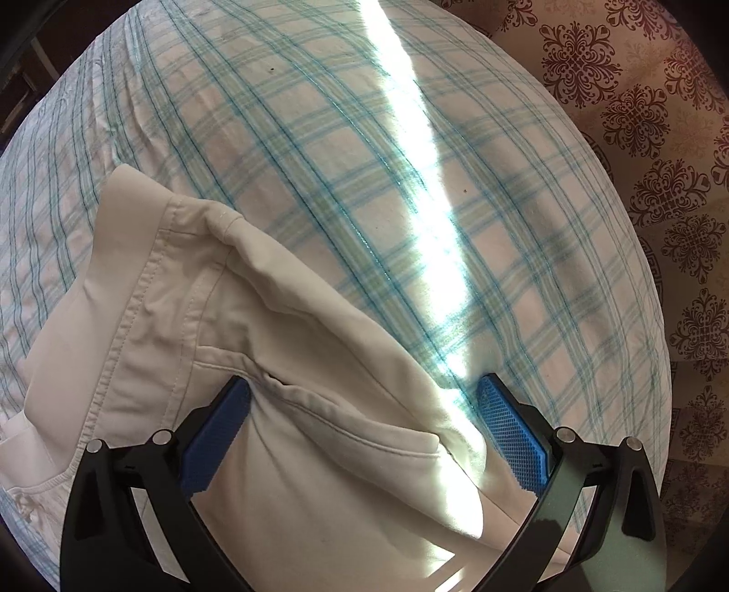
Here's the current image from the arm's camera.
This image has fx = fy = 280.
**Depth of the spot at (x=234, y=382) from the viewer in centimetres? Just the number.**
9.1

**depth of the spot at (x=435, y=140)
(in centimetres) Just the number.**
10.4

**I want to know how far the spot at (x=262, y=332) is from the camera. (in centimetres) Just the number.**
9.7

**What's the depth to the spot at (x=529, y=380) in centimetres? Just the number.**
10.2

